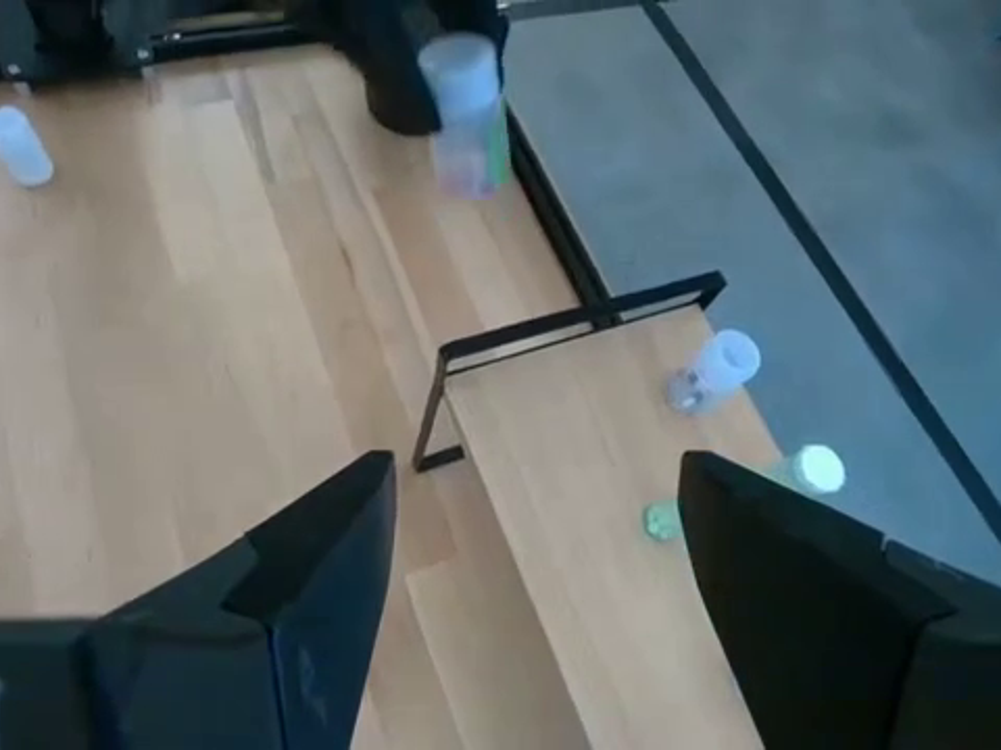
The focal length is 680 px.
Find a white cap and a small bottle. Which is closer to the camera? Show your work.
White cap: at (459, 65), depth ≈ 25.9 cm
Small bottle: at (11, 132), depth ≈ 52.5 cm
Depths: 25.9 < 52.5
Closer to the camera: white cap
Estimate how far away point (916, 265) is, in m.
1.936
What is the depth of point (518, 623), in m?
0.504
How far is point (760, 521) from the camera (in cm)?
8.2
